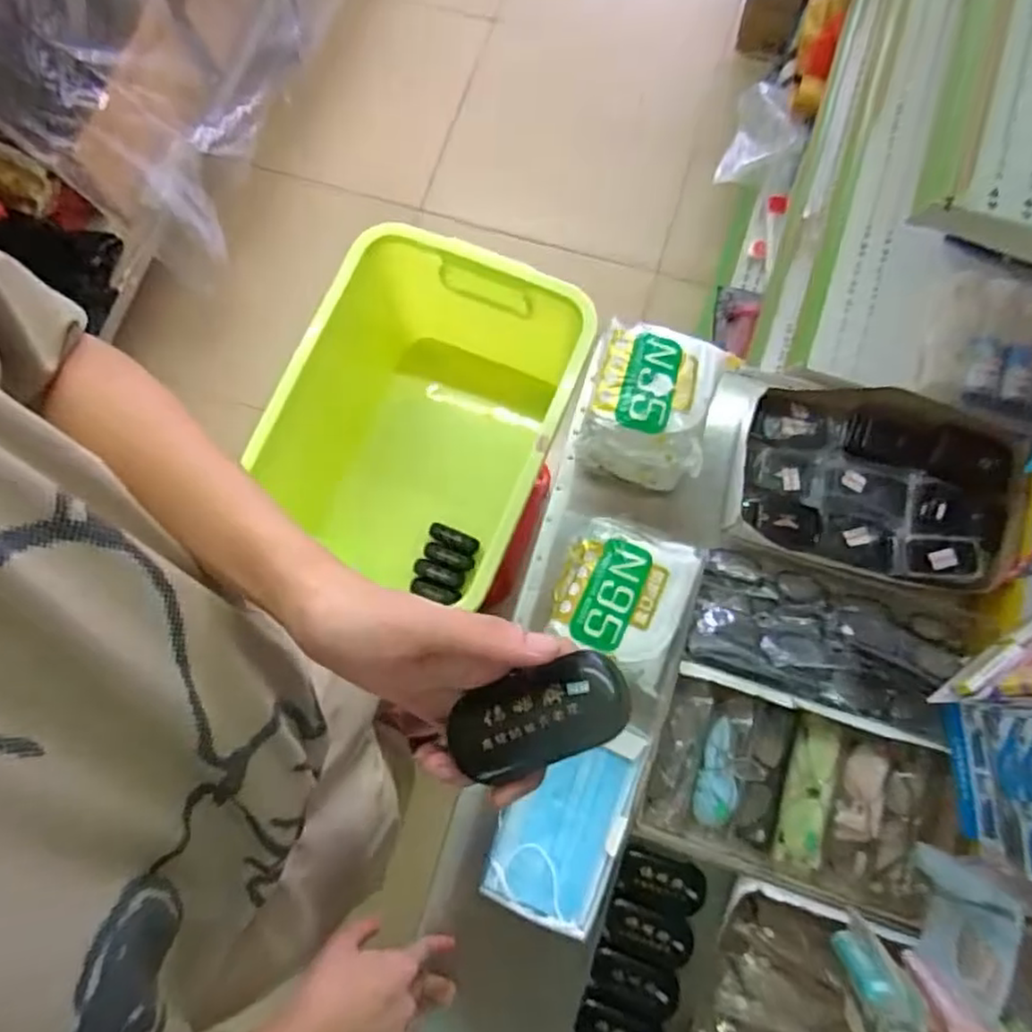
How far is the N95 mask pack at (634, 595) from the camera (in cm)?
66.9
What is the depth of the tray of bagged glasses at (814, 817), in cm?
64.4
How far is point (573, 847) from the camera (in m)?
0.611
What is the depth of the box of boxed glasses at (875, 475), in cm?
71.7
